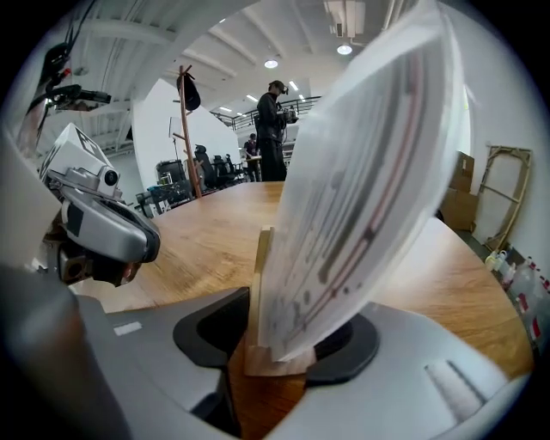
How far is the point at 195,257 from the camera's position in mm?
189

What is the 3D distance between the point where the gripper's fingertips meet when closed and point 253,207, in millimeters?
300

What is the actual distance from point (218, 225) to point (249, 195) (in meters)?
0.278

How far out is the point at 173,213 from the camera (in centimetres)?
45.4

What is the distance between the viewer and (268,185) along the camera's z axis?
729 millimetres

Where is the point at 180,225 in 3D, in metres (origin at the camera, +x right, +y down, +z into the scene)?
(-0.270, 0.009, 0.323)

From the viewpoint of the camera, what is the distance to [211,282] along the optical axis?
0.142 meters

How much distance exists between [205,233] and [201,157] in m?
2.490

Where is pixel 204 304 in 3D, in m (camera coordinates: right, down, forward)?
(-0.042, 0.049, 0.065)

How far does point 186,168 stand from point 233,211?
11.321ft

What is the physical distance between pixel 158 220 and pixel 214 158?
157.02 inches

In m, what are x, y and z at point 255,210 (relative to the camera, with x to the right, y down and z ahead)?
(-0.053, -0.032, 0.356)

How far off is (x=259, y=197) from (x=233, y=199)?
0.108 meters

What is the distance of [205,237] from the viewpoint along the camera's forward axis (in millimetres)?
246

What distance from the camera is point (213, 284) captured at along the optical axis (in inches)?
5.44

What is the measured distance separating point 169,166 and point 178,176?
290 mm

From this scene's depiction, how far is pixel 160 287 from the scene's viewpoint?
0.129 meters

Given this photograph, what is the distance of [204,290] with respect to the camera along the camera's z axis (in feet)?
0.425

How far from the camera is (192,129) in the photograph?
2735 millimetres
